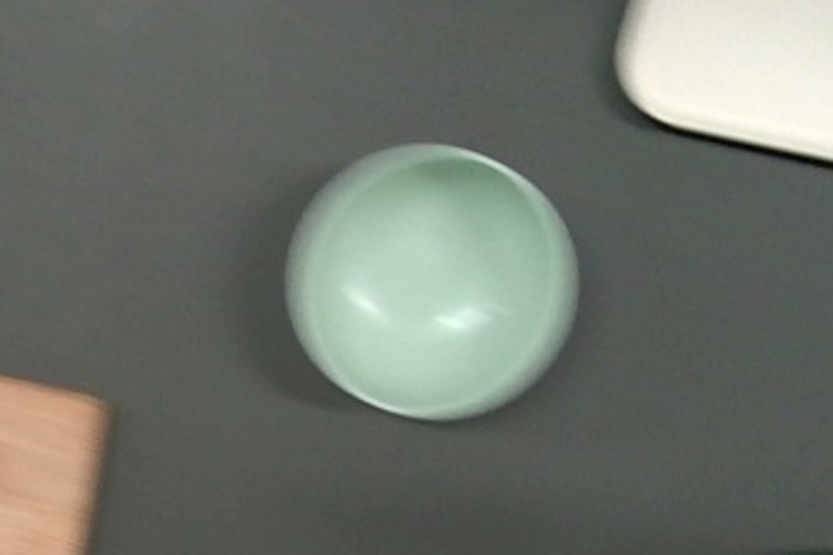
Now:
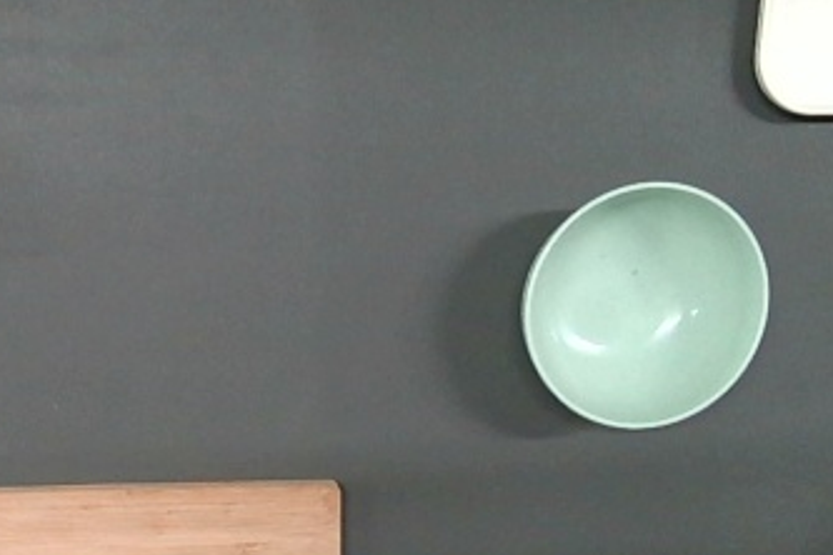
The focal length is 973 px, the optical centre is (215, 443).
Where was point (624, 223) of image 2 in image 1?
[442, 195]
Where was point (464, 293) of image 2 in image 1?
[267, 233]
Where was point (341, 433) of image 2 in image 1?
[115, 350]
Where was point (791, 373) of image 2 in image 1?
[598, 399]
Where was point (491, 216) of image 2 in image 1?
[311, 157]
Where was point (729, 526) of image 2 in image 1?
[501, 545]
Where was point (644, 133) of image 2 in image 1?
[488, 105]
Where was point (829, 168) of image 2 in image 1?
[680, 187]
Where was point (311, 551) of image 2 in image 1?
[58, 462]
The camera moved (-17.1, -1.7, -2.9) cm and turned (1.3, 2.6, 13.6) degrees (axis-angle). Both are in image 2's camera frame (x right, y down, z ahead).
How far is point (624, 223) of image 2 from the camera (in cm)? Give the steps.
Match in image 1: (442, 195)
Lens distortion: small
With the camera's turn undone = (442, 195) rotated by (-1.3, -2.6, -13.6) degrees = (334, 180)
Shift in x = 334 - 624 = -290 px
Pixels from centre = 334 - 215 = 119 px
Depth = (focal length * move right - pixels from centre * move ahead) / shift = (973 * (-17.1) - 119 * (-2.9)) / (-290) = (-16638.3 - (-345.1)) / (-290) = -16293.2 / (-290) = 56.2 cm
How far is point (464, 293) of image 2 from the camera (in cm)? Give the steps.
Match in image 1: (267, 233)
Lens distortion: small
With the camera's turn undone = (267, 233) rotated by (-1.3, -2.6, -13.6) degrees = (175, 255)
Shift in x = 175 - 464 = -289 px
Pixels from centre = 175 - 215 = -40 px
Depth = (focal length * move right - pixels from centre * move ahead) / shift = (973 * (-17.1) - (-40) * (-2.9)) / (-289) = (-16638.3 - 116) / (-289) = -16754.3 / (-289) = 58.0 cm
